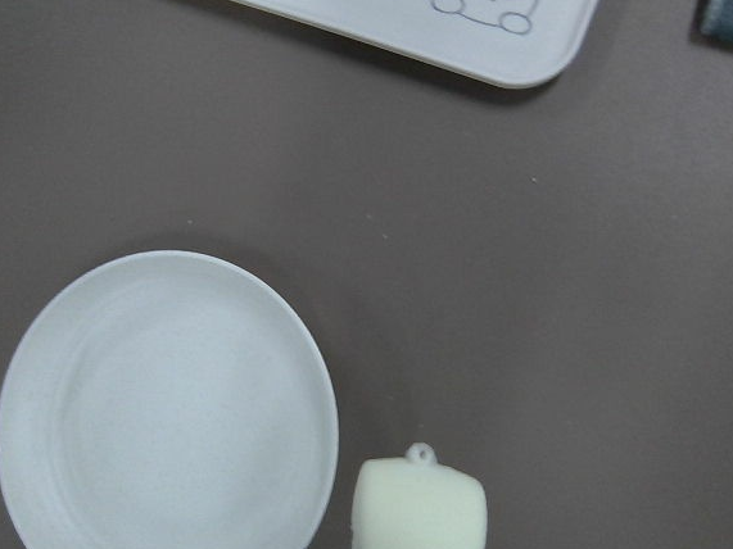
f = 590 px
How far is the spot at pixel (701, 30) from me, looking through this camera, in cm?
About 32.7 cm from the camera.
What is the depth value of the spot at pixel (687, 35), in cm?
Its depth is about 32.9 cm.
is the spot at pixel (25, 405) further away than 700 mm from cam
no
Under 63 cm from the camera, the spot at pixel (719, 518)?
yes
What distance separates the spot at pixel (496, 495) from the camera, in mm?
Around 309 mm.
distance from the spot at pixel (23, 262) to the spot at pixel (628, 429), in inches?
About 14.7 in, straight-line.
